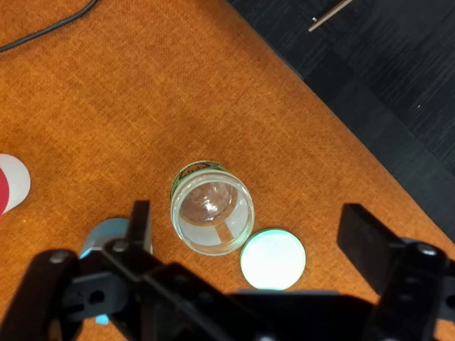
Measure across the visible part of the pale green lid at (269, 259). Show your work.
True size ~ 8.7 cm
Endpoints: (240, 259), (305, 259)
Size in pixels = 305 - 240 = 65 px
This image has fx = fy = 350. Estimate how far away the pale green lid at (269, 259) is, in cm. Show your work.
Distance = focal length * true size / size in pixels = 350 * 8.7 / 65 = 46.8 cm
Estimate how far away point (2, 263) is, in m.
0.455
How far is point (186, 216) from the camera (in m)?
0.375
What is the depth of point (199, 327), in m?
0.077
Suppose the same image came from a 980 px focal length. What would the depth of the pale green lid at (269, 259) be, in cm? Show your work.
Distance = focal length * true size / size in pixels = 980 * 8.7 / 65 = 131.2 cm
